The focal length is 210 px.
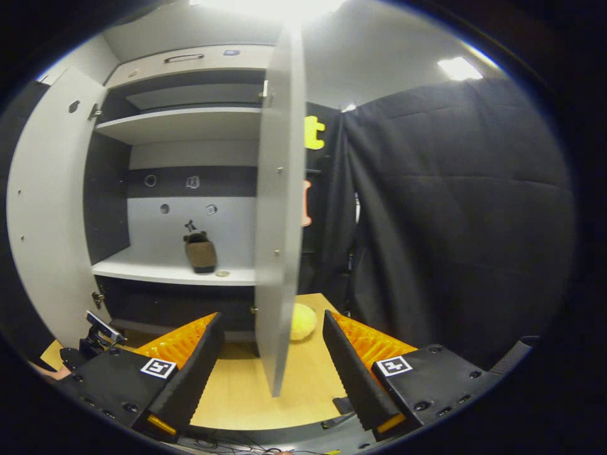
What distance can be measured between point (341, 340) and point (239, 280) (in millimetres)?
360

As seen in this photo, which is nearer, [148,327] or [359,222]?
[148,327]

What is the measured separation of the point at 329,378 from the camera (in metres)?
0.421

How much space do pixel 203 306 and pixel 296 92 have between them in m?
0.663

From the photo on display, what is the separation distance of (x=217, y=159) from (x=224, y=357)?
73.8 cm

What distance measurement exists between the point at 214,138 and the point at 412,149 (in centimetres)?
85.6

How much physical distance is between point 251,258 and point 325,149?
0.974 metres

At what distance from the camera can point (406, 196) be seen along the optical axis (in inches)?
33.65

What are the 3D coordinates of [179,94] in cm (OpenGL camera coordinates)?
(-36.8, 49.5, -42.3)

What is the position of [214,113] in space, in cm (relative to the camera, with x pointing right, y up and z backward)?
(-19.5, 30.6, -36.8)

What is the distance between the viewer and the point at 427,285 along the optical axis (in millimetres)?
740

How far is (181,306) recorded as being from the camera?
1.696 feet

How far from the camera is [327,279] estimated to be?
1.221m

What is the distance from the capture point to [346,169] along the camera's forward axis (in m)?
1.230

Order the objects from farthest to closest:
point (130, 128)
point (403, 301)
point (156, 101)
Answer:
point (403, 301) > point (156, 101) > point (130, 128)

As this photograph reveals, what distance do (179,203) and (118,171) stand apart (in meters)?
0.272

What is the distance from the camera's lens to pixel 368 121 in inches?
41.61

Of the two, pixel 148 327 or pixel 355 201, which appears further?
pixel 355 201

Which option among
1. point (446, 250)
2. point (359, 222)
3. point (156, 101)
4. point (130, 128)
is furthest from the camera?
point (359, 222)

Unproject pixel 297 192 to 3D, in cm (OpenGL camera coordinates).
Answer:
(-0.4, 3.2, -16.0)

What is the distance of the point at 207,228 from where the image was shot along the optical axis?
2.128 ft

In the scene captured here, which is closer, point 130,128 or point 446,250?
point 130,128

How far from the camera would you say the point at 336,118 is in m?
1.259
